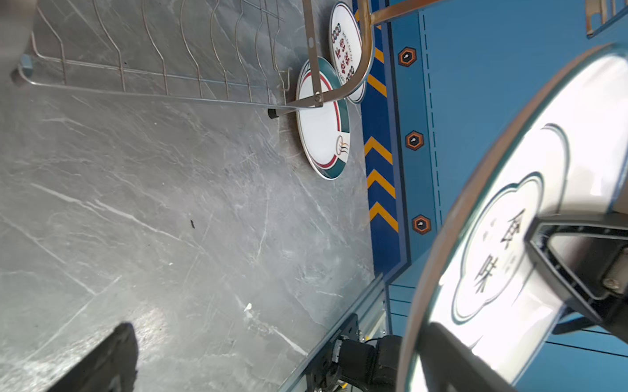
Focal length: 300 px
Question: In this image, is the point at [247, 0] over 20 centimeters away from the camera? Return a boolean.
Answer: true

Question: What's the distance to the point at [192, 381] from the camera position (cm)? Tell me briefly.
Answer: Maybe 29.2 centimeters.

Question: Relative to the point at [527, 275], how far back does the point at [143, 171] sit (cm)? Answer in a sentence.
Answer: Depth difference is 4.2 centimeters.

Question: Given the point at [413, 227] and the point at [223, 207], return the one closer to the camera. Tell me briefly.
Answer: The point at [223, 207], I think.

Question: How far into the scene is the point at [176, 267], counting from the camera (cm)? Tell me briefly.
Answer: 27.5 centimeters, roughly.

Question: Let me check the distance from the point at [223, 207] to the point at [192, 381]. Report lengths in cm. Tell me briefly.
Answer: Looks like 16.2 centimeters.

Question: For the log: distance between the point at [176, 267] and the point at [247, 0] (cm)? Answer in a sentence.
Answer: I get 32.5 centimeters.

